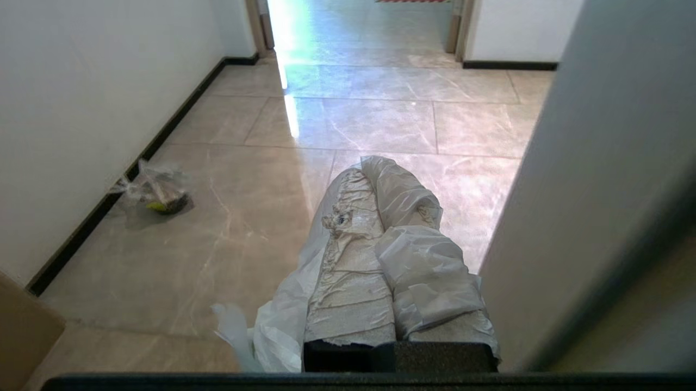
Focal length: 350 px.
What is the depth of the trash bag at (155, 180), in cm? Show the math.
True span ≈ 14.2 cm
Opposite edges: (145, 205), (161, 166)
Apparent span = √((161 − 145)² + (205 − 166)²) = 42 px
Distance = focal length × true span / apparent span = 350 × 14.2 / 42 = 118.3 cm
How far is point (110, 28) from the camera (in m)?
1.235
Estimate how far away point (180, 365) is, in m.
0.862
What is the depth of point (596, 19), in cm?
26.1
